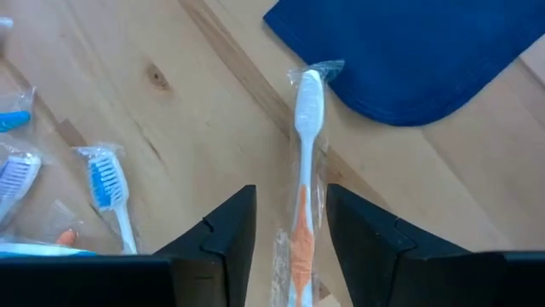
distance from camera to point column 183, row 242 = 0.062 m
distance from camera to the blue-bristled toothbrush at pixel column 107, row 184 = 0.149 m
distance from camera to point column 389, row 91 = 0.136 m
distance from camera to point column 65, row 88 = 0.165 m
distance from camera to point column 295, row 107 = 0.146 m
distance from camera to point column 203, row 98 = 0.153 m
